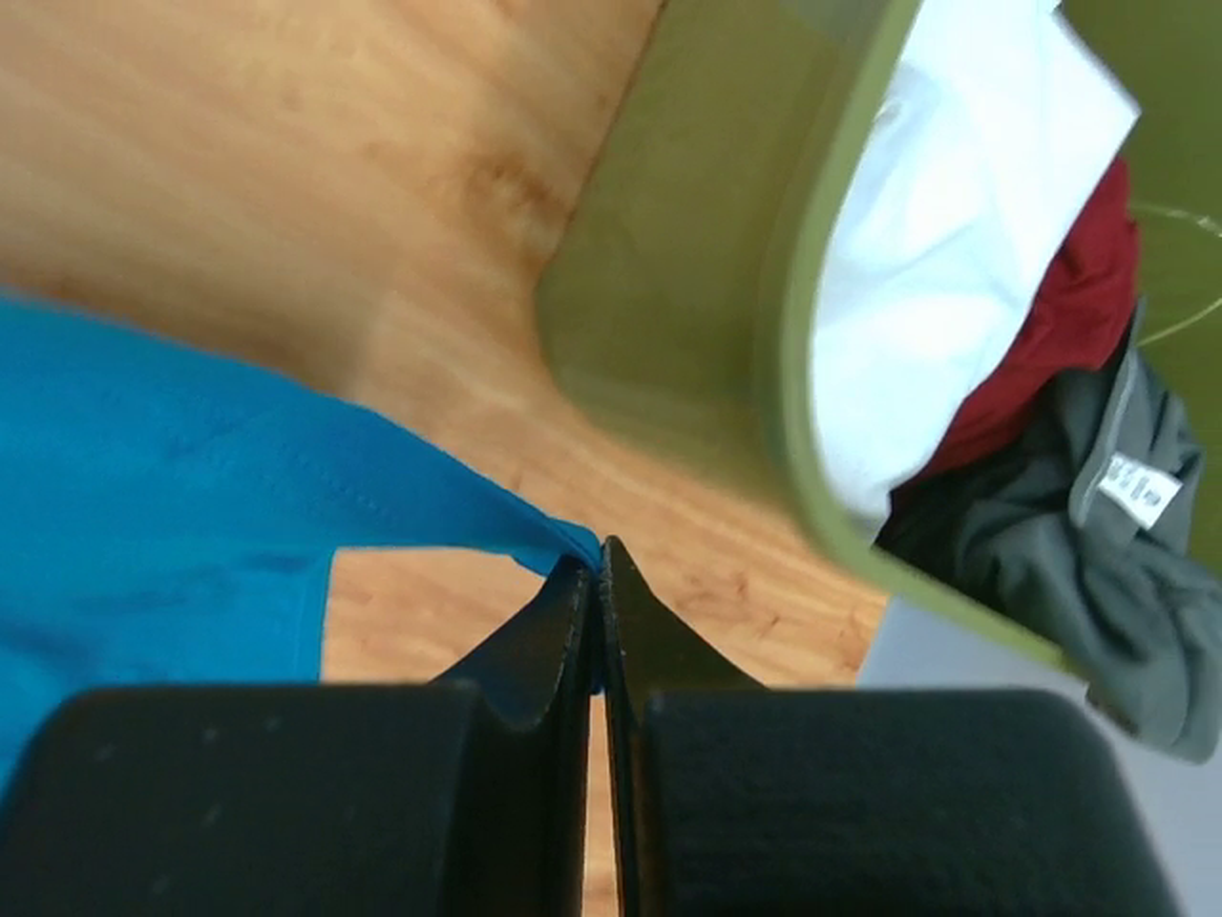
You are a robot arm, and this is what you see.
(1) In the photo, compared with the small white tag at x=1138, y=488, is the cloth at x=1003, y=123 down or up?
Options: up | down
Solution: up
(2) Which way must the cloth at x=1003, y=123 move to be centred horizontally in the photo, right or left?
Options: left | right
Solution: left
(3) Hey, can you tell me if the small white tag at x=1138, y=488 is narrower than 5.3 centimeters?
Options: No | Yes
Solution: Yes
